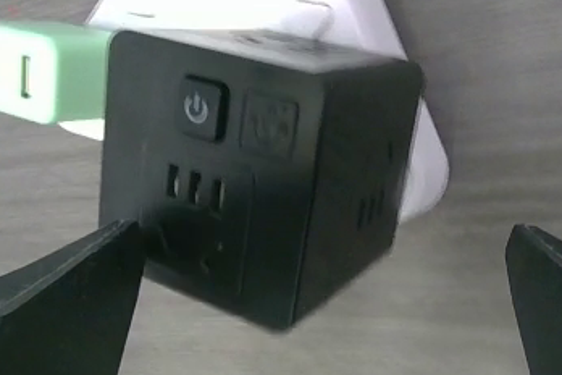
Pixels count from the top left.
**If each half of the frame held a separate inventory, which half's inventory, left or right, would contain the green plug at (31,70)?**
left

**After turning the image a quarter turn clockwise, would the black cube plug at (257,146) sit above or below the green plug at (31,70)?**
below

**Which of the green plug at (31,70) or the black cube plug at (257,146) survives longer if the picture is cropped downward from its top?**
the black cube plug

